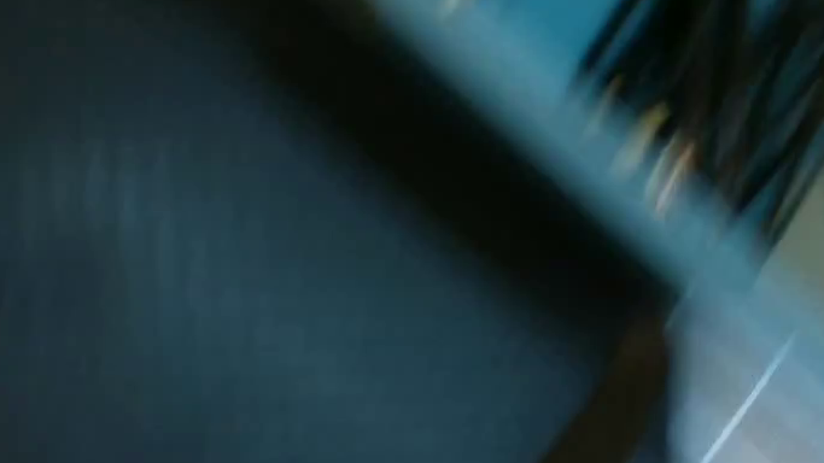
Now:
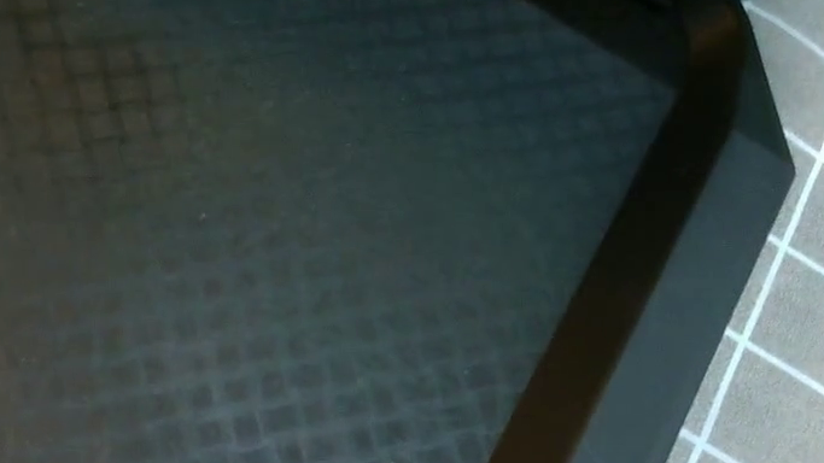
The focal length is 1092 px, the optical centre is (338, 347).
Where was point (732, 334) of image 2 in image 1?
out of view
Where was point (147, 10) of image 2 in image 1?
[127, 258]
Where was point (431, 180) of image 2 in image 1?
[367, 442]
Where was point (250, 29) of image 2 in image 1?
[222, 282]
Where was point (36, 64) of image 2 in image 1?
[15, 313]
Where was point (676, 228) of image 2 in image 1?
out of view
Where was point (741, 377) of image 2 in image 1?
out of view
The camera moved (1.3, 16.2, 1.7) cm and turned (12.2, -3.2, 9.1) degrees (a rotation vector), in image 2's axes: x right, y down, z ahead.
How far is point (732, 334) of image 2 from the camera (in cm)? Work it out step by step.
Match in image 1: out of view, so can't triangulate
Depth by eye: about 35.9 cm
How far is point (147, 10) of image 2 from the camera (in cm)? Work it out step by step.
Match in image 1: (127, 258)
Lens distortion: small
Without the rotation = (127, 258) rotated by (-12.2, 3.2, -9.1) degrees = (195, 520)
Parallax in y = 520 - 10 = 510 px
Pixels from centre = 520 - 347 = 173 px
Depth = (focal length * move down - pixels from centre * move ahead) / parallax = (1092 * 16.2 - 173 * 1.7) / 510 = (17690.4 - 294.1) / 510 = 17396.3 / 510 = 34.1 cm
